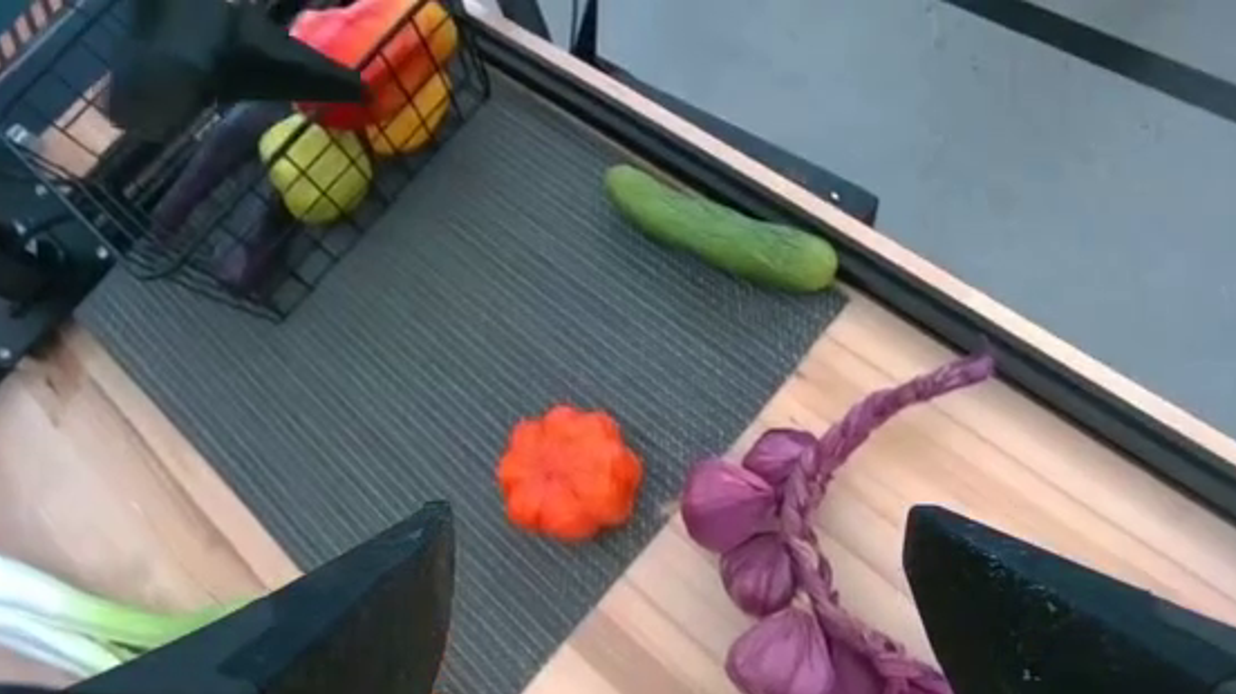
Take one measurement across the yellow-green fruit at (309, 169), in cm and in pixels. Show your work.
True size ≈ 6.4 cm
Edges: (276, 186), (358, 145)
Size in pixels = √((358 - 276)² + (186 - 145)²) = 92 px
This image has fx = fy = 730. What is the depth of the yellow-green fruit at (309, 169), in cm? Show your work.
Distance = focal length × true size / size in pixels = 730 × 6.4 / 92 = 50.8 cm
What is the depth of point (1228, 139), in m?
1.309
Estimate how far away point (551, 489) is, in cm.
39.8
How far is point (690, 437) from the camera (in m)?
0.445
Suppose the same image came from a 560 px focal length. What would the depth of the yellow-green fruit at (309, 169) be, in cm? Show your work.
Distance = focal length × true size / size in pixels = 560 × 6.4 / 92 = 39.0 cm
